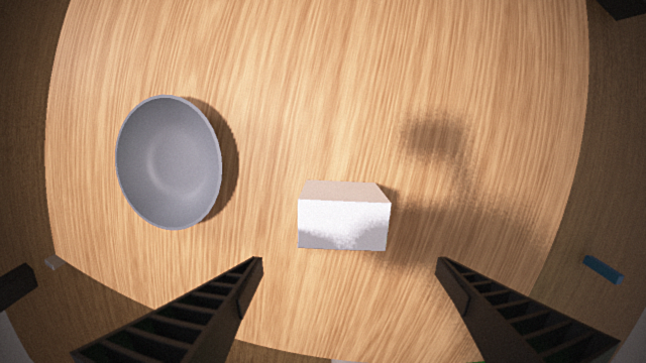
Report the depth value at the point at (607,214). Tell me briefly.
Looks like 102.7 centimetres.

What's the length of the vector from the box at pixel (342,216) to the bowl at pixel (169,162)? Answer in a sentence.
The distance is about 18.7 centimetres.

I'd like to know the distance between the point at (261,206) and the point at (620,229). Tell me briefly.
Roughly 241.2 centimetres.

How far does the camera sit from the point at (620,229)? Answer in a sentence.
It's 104.7 centimetres away.

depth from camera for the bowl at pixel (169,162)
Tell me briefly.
Approximately 24.1 centimetres.

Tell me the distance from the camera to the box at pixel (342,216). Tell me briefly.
Around 17.9 centimetres.

